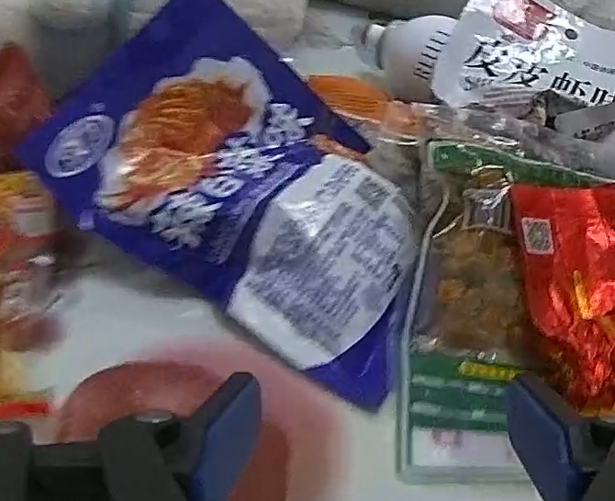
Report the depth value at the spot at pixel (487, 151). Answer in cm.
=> roughly 28.0 cm
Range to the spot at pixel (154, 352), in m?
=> roughly 0.252 m
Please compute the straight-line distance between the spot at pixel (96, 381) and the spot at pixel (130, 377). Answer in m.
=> roughly 0.013 m
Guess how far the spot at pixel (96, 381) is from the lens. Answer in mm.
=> roughly 238 mm
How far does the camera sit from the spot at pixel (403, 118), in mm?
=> roughly 324 mm
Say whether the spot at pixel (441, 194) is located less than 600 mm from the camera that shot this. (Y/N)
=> Y
